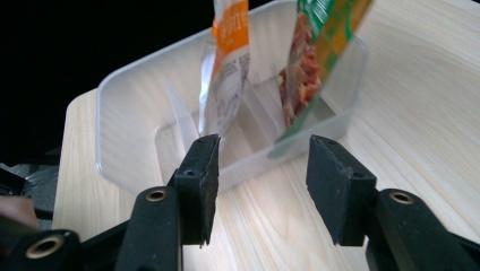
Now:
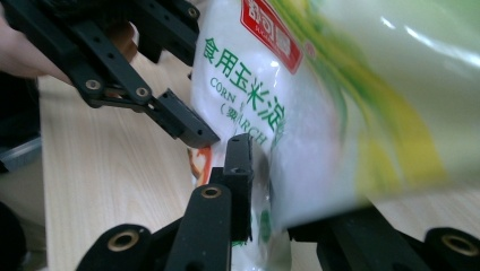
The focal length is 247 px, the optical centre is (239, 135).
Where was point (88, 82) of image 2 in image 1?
moved
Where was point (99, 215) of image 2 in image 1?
out of view
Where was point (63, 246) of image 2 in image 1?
out of view
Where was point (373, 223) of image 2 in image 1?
on the gripper
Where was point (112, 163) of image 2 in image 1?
out of view
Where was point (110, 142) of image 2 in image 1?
out of view
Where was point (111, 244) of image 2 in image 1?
on the gripper
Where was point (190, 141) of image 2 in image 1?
moved
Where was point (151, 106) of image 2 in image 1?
moved
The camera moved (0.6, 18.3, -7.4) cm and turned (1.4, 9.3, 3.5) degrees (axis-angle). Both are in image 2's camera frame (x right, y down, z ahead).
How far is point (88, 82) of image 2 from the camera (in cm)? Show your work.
In image 1: it moved, so can't triangulate
Depth by eye ≈ 12.3 cm
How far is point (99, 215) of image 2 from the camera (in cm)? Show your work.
In image 1: out of view, so can't triangulate
Depth by eye ≈ 20.4 cm
